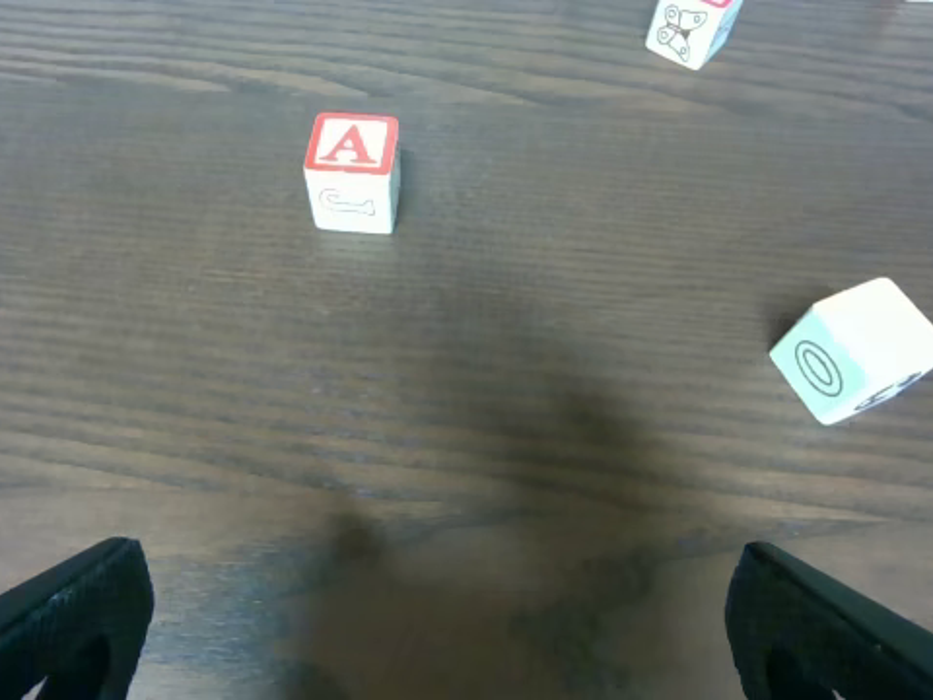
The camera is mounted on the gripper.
The cube near (691, 28) lies roughly 282 millimetres from the fingertips.
By my estimate, the block near (863, 347) is 182 millimetres from the camera.
The block near (863, 347) is positioned to the gripper's right.
